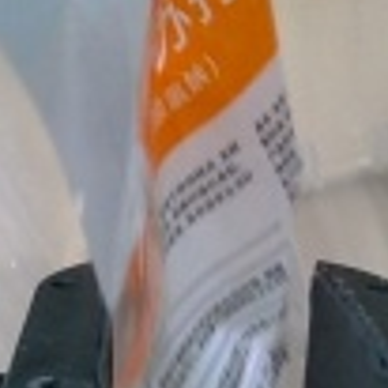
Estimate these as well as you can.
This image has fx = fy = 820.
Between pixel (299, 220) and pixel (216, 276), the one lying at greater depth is pixel (299, 220).
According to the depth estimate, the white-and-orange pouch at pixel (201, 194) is 0.16 m from the camera.
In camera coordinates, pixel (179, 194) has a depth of 0.16 m.
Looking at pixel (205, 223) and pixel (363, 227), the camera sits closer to pixel (205, 223).
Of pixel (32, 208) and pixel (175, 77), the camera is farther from pixel (32, 208).
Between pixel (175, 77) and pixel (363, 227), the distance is 0.13 m.
